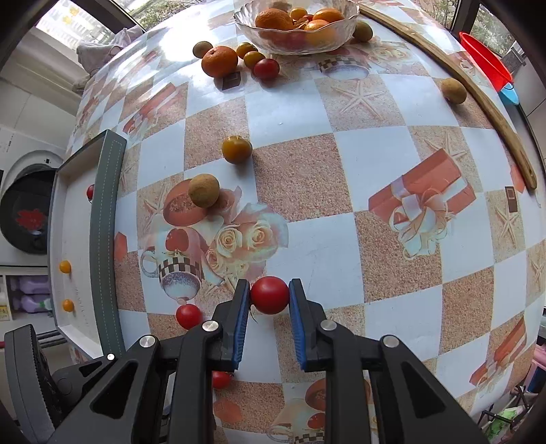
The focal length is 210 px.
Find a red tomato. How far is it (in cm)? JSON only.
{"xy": [270, 295], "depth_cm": 11.0}
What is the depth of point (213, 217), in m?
0.161
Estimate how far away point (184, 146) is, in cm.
17.6
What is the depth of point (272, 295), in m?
0.110
